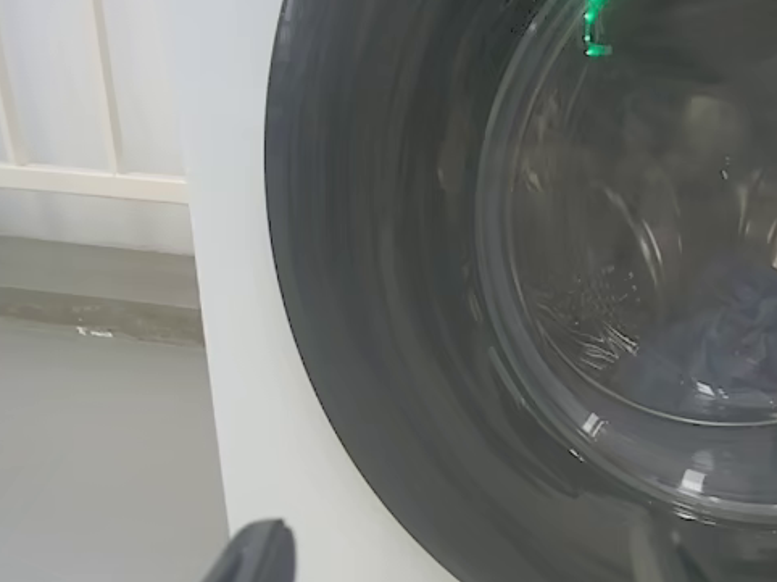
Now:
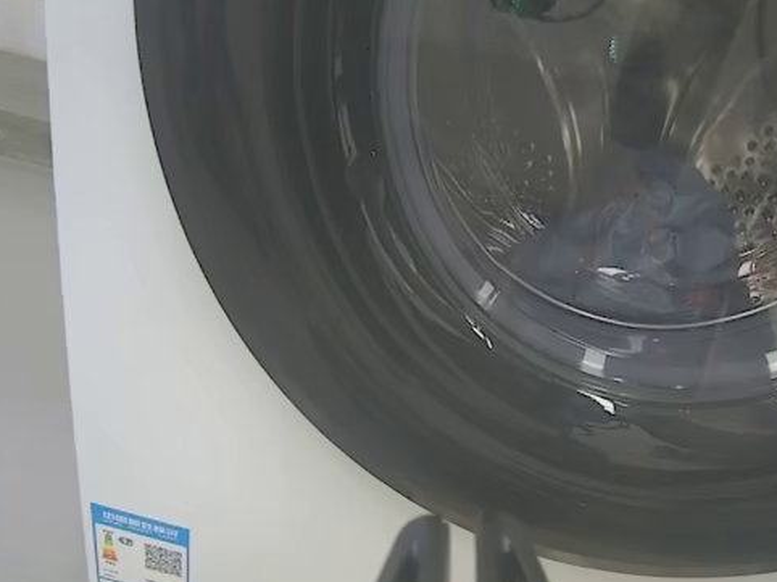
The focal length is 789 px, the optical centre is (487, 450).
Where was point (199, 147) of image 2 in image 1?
[327, 335]
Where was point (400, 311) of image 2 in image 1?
[517, 449]
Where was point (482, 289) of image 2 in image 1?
[587, 421]
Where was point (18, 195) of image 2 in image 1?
[156, 372]
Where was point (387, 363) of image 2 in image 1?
[511, 497]
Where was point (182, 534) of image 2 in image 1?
out of view
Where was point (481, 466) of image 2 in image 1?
out of view
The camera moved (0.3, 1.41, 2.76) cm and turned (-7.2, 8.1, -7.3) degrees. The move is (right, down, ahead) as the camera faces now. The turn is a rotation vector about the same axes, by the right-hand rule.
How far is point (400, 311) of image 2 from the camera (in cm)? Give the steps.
Same point in image 1: (517, 449)
Lens distortion: small
Corrected for the turn = (517, 449) rotated by (7.2, -8.1, 7.3) degrees = (411, 346)
Shift in y = 346 − 311 = 35 px
Pixels from centre = 346 − 450 = -104 px
Depth = (focal length × move down − pixels from centre × move ahead) ÷ shift = (789 × 1.41 − (-104) × 2.76) ÷ 35 = (1112.49 − (-287.04)) ÷ 35 = 1399.53 ÷ 35 = 40.0 cm
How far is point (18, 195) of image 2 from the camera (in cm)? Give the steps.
Same point in image 1: (156, 372)
Lens distortion: too large to triangulate
Depth by eye ≈ 108.8 cm
